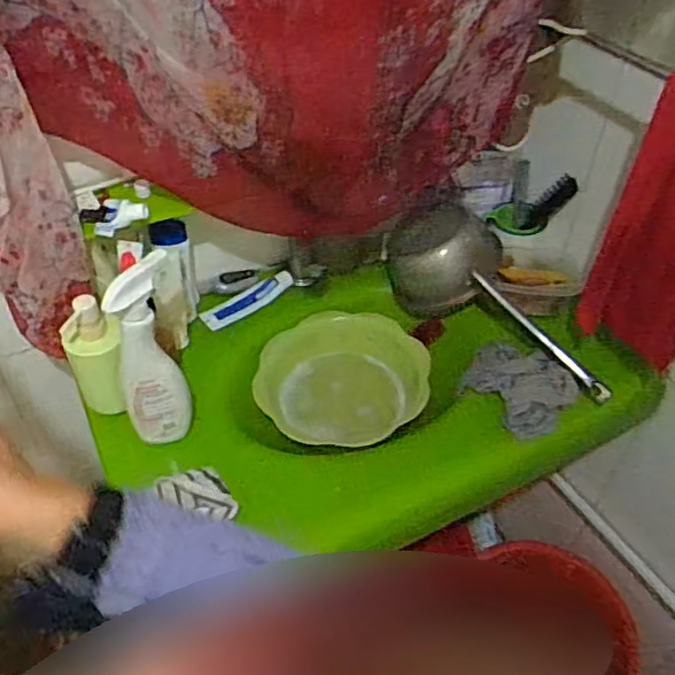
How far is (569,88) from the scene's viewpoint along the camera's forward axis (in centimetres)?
98.7

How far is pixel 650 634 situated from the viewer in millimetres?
1122

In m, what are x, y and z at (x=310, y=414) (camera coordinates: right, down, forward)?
(-0.042, 0.121, 1.010)

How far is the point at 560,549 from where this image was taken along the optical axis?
4.044 ft

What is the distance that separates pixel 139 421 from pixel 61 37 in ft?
1.500

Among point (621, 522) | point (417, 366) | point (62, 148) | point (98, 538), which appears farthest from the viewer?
point (621, 522)

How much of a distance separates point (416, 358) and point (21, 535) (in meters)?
0.704

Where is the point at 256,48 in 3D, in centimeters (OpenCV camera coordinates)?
(-9.5, -33.9, 75.9)

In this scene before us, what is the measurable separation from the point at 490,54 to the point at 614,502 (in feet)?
2.630

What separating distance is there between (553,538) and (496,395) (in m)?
0.544

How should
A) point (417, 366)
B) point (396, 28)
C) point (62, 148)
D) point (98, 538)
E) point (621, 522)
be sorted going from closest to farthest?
point (98, 538)
point (396, 28)
point (62, 148)
point (417, 366)
point (621, 522)

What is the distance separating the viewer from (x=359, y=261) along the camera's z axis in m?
1.136

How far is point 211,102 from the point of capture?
0.774 metres

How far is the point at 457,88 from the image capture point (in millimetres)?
835

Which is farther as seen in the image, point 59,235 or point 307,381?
point 307,381

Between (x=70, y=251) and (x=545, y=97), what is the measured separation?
0.759 meters

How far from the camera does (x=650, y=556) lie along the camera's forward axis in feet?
3.714

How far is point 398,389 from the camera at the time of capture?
1020mm

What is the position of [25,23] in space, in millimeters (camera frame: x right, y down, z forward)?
(-325, -328, 674)

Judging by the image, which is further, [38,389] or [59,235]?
[38,389]

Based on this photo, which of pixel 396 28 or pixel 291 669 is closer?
pixel 396 28

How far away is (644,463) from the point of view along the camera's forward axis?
1.072 m

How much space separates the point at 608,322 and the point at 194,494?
64.8 centimetres
